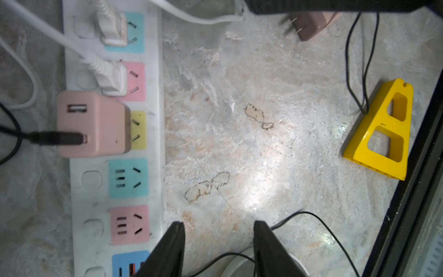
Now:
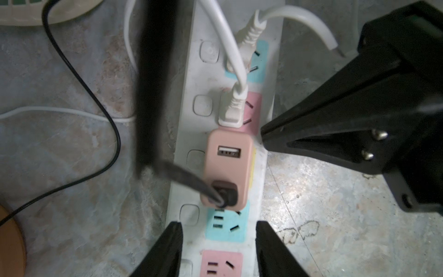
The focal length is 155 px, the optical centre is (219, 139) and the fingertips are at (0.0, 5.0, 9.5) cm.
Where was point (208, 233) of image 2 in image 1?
[112, 193]
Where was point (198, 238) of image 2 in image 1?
[103, 198]
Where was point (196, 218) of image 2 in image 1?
[99, 182]
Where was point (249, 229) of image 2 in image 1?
[150, 184]
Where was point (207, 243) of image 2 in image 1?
[112, 202]
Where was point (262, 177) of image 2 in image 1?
[157, 138]
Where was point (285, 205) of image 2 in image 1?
[197, 162]
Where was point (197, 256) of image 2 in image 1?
[105, 214]
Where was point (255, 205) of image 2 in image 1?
[153, 163]
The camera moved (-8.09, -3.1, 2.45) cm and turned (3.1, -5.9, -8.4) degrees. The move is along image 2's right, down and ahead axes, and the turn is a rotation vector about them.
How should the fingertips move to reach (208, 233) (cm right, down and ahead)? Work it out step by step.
Same point in image 1: (112, 193)
Lens distortion: small
With the camera's turn undone = (112, 193) rotated by (-3.1, 5.9, 8.4) degrees = (126, 184)
Shift in x = 126 − 208 = -82 px
Pixels from centre = 126 − 219 = -93 px
Depth = (focal length × move right − pixels from centre × move ahead) / shift = (155 × (-8.09) − (-93) × 2.45) / (-82) = (-1253.95 − (-227.85)) / (-82) = -1026.1 / (-82) = 12.5 cm
Right of the camera ≈ -0.9 cm
Down from the camera ≈ 7.1 cm
From the fingertips = (right, down, depth) − fingertips = (-0.9, 7.1, 12.5) − (0.0, 5.0, 9.5) = (-0.9, 2.1, 3.0) cm
Would closing now pinch that exact spot? no
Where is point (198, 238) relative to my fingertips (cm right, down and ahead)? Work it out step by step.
Same point in image 1: (103, 198)
Lens distortion: small
With the camera's turn undone = (103, 198) rotated by (-3.1, 5.9, 8.4) degrees = (117, 188)
Shift in x = 117 − 198 = -81 px
Pixels from centre = 117 − 219 = -102 px
Depth = (focal length × move right − pixels from centre × move ahead) / shift = (155 × (-8.09) − (-102) × 2.45) / (-81) = (-1253.95 − (-249.9)) / (-81) = -1004.05 / (-81) = 12.4 cm
Right of the camera ≈ -1.7 cm
Down from the camera ≈ 7.4 cm
From the fingertips = (right, down, depth) − fingertips = (-1.7, 7.4, 12.4) − (0.0, 5.0, 9.5) = (-1.7, 2.4, 2.9) cm
Would closing now pinch that exact spot? no
